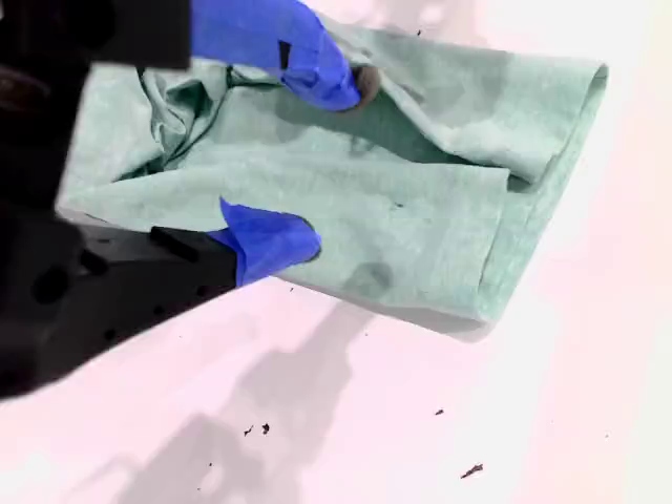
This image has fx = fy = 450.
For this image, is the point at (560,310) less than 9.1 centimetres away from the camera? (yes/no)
No
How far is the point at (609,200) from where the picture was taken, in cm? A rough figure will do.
18 centimetres
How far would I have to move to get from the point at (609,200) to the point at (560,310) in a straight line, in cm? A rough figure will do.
5 centimetres
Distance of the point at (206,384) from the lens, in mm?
187 millimetres
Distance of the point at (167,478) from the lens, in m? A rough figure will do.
0.18 metres
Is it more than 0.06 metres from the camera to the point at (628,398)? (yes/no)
Yes
